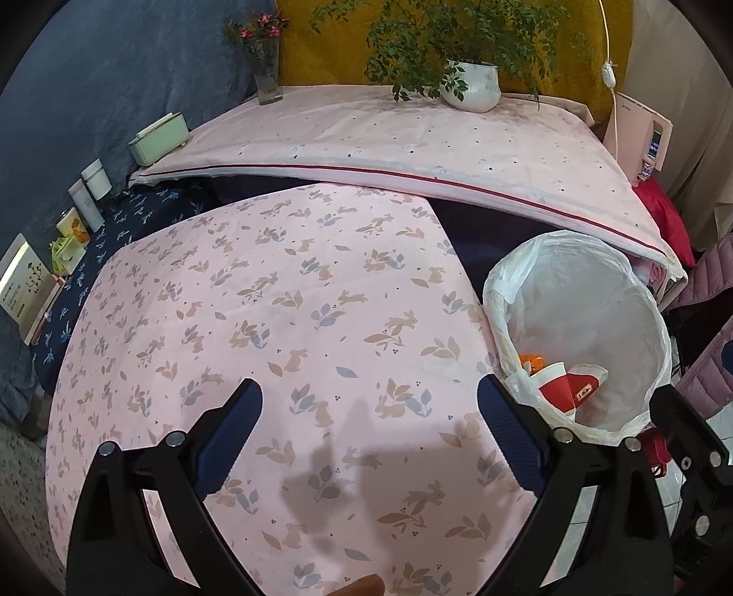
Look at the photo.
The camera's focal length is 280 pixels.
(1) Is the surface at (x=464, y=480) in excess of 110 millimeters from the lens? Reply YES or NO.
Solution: YES.
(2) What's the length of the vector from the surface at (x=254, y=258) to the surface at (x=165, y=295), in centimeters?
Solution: 14.2 centimeters.
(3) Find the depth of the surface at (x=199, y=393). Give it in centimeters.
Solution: 23.0 centimeters.
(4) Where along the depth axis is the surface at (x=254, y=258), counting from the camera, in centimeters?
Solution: 33.6 centimeters.
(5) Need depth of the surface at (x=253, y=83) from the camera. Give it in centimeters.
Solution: 88.5 centimeters.
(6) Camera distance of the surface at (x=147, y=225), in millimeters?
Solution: 525 millimeters.
